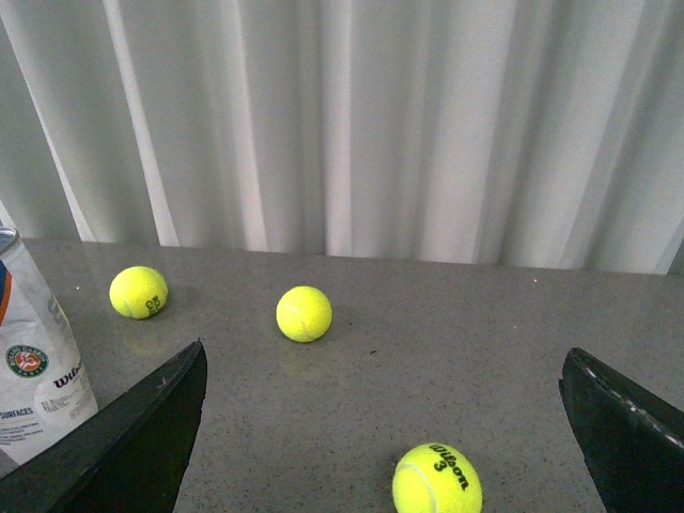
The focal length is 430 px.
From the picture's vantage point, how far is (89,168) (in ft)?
2.260

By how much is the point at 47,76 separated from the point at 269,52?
32.5 centimetres

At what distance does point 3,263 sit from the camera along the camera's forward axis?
0.883ft

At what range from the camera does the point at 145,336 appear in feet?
1.774

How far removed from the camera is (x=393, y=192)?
0.686 meters

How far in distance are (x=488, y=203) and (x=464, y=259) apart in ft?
0.337

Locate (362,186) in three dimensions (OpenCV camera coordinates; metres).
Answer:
(0.031, -0.116, 0.657)

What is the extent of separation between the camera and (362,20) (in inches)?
20.87

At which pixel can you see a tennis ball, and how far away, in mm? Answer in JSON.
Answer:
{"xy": [437, 482], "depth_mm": 306}

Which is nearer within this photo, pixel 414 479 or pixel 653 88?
pixel 414 479

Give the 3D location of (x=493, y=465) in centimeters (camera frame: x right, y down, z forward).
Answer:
(13.8, 18.7, 38.7)

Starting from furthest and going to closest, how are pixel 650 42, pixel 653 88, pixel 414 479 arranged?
pixel 653 88
pixel 650 42
pixel 414 479

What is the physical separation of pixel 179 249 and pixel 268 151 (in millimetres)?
247

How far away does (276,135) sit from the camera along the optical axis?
2.077ft

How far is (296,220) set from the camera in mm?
725

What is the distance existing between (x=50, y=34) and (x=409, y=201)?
22.39 inches

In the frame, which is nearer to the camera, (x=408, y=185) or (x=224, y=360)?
(x=224, y=360)

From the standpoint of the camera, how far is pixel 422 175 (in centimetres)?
67.0
